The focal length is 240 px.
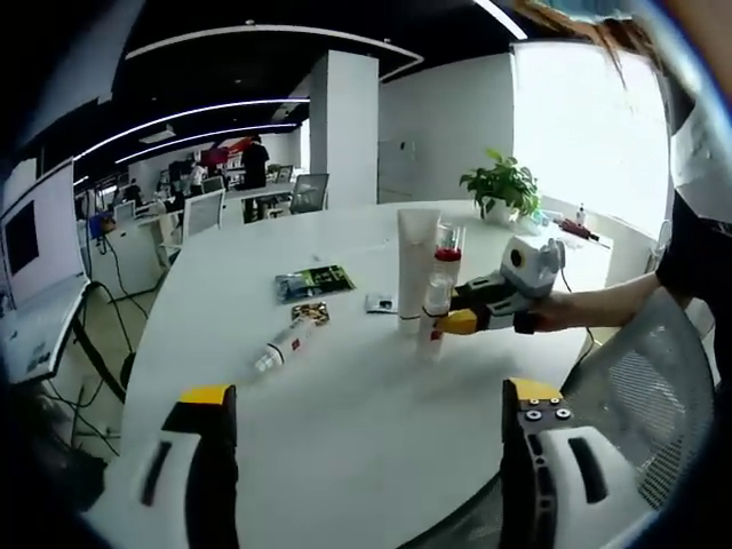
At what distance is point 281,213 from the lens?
7.469 feet

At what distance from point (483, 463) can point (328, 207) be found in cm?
301.9

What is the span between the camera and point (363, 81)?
238.5cm

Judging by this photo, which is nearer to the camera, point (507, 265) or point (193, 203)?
point (507, 265)

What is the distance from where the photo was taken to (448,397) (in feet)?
0.820

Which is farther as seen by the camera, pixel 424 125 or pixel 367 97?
pixel 424 125

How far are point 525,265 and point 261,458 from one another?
37.1cm

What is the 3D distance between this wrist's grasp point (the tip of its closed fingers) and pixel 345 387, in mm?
170

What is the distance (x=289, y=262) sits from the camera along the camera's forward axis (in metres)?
0.599

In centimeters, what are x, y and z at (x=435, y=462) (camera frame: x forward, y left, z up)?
(17.6, -6.3, -18.4)

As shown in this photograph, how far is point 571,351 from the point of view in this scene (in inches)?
11.18

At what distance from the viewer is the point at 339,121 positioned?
2507mm

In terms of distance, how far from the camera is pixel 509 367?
281 millimetres

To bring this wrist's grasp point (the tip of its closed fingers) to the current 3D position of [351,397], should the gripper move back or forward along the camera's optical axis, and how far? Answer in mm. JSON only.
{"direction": "forward", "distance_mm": 131}

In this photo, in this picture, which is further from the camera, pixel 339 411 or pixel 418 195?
pixel 418 195

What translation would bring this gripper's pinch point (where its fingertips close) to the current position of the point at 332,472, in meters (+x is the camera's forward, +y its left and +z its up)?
(0.044, 0.033, -0.137)

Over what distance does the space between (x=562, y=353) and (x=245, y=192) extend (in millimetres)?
3006

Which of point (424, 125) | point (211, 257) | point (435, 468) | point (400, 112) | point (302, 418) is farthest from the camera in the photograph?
point (400, 112)

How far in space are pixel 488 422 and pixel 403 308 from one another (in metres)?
0.194

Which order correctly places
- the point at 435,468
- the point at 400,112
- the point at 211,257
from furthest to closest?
the point at 400,112 > the point at 211,257 > the point at 435,468

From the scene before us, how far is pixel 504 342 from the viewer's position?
1.077 ft

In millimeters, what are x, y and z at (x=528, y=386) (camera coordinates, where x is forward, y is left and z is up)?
(81, -70, -49)

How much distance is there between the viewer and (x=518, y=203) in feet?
2.990

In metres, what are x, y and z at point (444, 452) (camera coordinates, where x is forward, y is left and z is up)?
(0.186, -0.074, -0.179)

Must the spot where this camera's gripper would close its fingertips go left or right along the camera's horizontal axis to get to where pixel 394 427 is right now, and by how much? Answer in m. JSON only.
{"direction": "right", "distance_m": 0.028}

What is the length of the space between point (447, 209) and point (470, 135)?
187.3cm

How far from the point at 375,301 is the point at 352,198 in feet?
9.280
